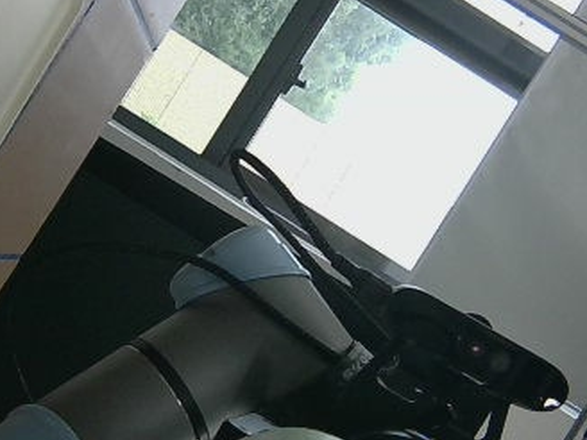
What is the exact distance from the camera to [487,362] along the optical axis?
0.407 meters

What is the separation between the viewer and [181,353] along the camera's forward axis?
0.467 meters

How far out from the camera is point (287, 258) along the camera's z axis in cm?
52.2

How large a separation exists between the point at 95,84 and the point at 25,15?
360 mm

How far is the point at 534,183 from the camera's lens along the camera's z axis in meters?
2.585

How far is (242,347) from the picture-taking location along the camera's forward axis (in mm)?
479

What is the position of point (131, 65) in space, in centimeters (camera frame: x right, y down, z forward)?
(-24.7, -23.6, 126.5)

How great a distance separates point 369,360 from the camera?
0.450 m

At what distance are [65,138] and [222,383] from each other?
0.772 metres

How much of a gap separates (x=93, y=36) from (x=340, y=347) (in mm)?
652

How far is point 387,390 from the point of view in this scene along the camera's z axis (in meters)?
0.430

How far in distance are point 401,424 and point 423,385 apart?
0.023m

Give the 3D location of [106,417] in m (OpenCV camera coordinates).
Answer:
(-0.098, 0.104, 0.429)

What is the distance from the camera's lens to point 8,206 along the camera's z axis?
1085mm

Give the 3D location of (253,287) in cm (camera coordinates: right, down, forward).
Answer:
(-2.4, 4.0, 49.8)

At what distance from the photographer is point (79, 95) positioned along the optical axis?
1102mm
